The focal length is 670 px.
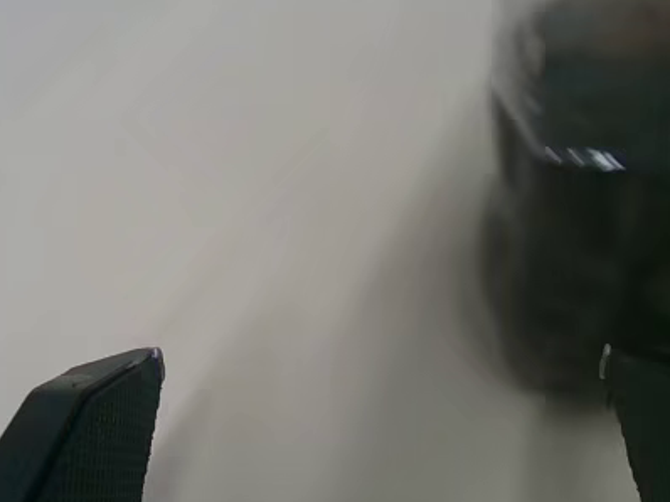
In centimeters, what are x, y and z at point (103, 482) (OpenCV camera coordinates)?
(-2.7, 2.7, 7.4)

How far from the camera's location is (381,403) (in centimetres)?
13.4

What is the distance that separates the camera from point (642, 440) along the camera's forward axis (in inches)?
3.44

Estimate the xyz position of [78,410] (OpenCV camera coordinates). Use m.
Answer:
(-0.028, 0.018, 0.071)

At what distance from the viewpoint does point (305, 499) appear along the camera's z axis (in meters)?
0.116

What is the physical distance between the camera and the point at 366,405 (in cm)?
13.4

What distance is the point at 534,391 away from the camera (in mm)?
129

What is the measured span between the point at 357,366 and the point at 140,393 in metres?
0.060

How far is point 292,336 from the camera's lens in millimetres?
149

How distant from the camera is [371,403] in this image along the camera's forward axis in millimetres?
134

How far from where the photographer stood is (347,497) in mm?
117

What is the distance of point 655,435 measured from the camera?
0.277ft

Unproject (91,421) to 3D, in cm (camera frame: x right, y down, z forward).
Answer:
(-2.8, 1.9, 7.3)
